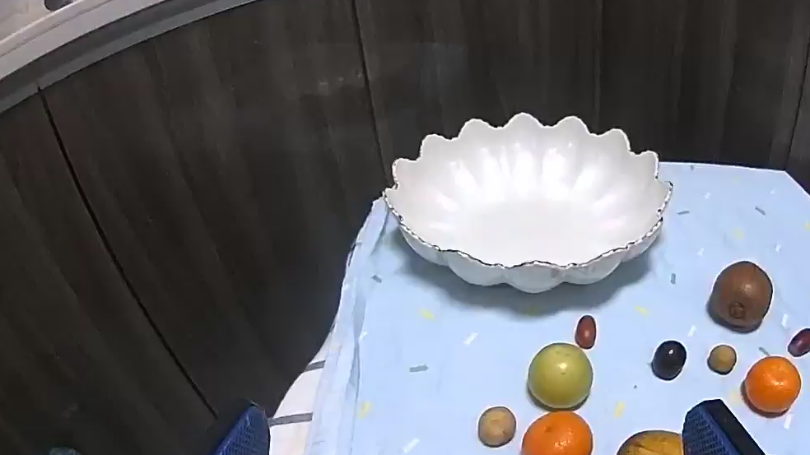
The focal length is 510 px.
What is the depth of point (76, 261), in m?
0.491
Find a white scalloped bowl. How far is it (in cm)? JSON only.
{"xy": [528, 204], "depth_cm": 56.7}
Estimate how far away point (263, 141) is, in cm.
58.4
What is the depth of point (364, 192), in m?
0.711
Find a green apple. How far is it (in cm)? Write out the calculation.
Location: (557, 376)
Endpoints: (527, 376), (593, 376)
Apparent size = 593 - 527 = 66 px
Actual size ≈ 4.7 cm
Depth = focal length × actual size / apparent size = 510 × 4.7 / 66 = 36.3 cm
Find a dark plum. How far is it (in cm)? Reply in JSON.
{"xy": [668, 359], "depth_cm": 36.7}
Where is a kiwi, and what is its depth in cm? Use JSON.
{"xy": [742, 294], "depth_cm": 38.3}
